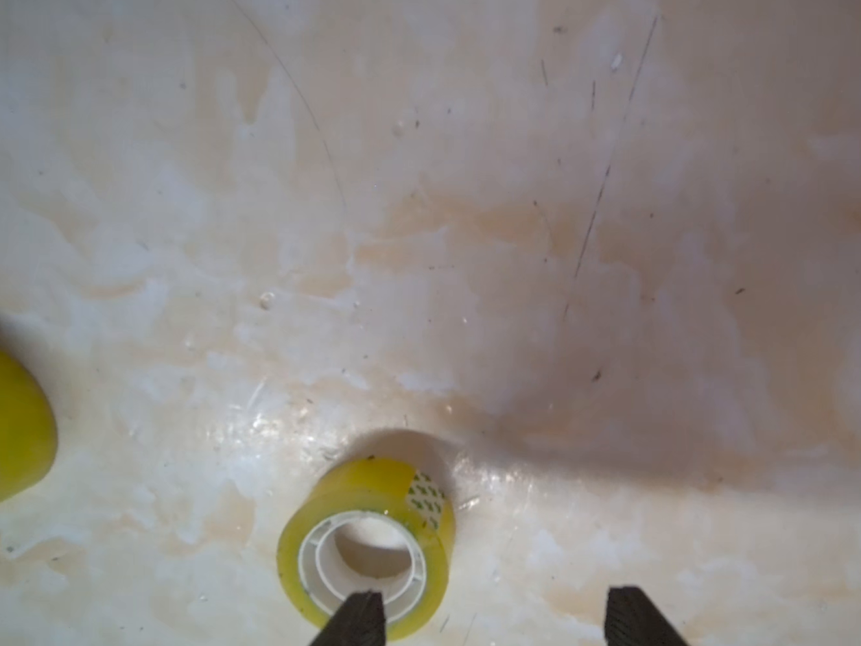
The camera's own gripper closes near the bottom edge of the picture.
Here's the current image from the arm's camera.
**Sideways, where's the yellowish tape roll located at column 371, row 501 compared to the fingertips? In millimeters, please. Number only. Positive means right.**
-32

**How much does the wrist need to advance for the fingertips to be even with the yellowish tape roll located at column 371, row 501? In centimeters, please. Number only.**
2.8

